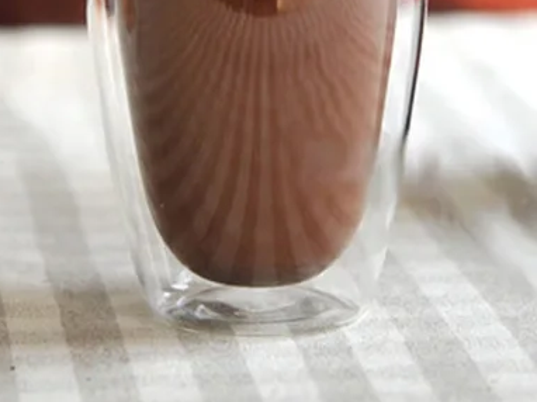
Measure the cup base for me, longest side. Roughly 5.1 cm.
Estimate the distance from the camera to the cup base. I'd say 60.2 cm.
